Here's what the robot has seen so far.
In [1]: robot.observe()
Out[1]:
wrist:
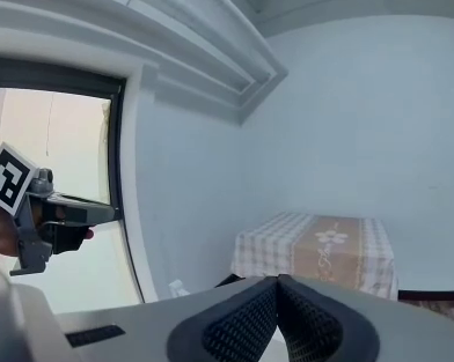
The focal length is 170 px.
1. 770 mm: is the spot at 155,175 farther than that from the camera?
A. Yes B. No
A. Yes
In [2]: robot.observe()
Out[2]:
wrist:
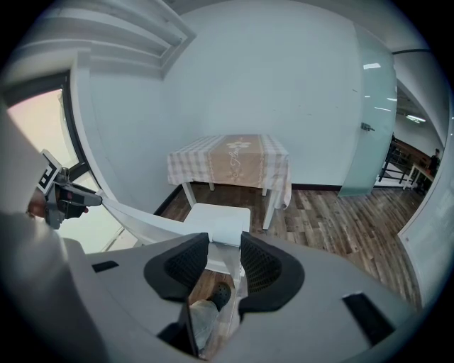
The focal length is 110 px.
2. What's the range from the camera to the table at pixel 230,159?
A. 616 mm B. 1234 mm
A. 616 mm
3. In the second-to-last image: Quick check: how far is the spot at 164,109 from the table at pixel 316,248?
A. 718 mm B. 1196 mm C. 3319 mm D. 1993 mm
B. 1196 mm
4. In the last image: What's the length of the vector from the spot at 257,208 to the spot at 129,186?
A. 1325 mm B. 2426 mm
A. 1325 mm
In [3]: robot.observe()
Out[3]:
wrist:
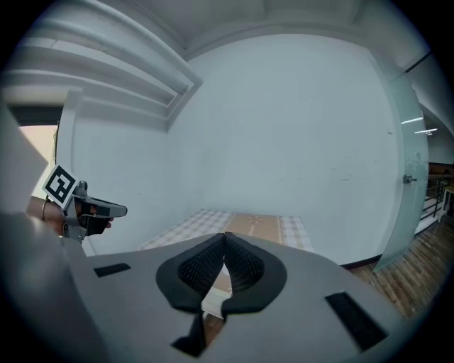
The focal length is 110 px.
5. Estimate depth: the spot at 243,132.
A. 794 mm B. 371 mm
A. 794 mm
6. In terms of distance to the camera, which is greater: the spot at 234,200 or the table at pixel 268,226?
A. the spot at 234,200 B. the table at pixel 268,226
A. the spot at 234,200
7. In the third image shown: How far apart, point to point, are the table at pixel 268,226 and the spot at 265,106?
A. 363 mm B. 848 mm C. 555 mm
B. 848 mm
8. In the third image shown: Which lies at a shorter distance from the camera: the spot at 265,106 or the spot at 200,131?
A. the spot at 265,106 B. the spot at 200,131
A. the spot at 265,106
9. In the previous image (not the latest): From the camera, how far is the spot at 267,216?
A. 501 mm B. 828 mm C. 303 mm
B. 828 mm
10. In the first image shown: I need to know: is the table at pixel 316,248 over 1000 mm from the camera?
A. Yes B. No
B. No
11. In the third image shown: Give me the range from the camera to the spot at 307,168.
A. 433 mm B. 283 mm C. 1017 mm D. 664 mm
D. 664 mm
